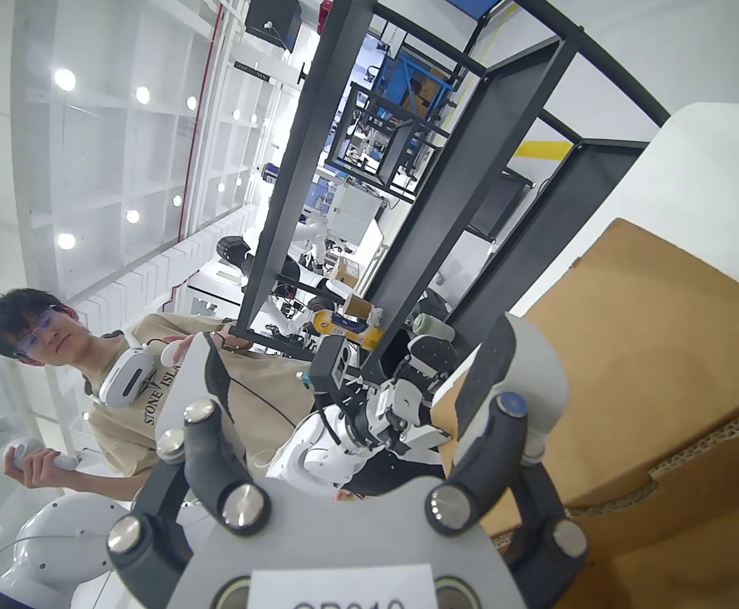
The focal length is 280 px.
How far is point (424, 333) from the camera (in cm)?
92.9
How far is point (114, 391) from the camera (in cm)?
60.9
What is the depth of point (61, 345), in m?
0.644
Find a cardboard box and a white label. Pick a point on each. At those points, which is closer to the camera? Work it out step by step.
Cardboard box: at (637, 424), depth ≈ 13.4 cm
White label: at (406, 586), depth ≈ 4.6 cm
Compare the depths: 4.6 < 13.4
Closer to the camera: white label
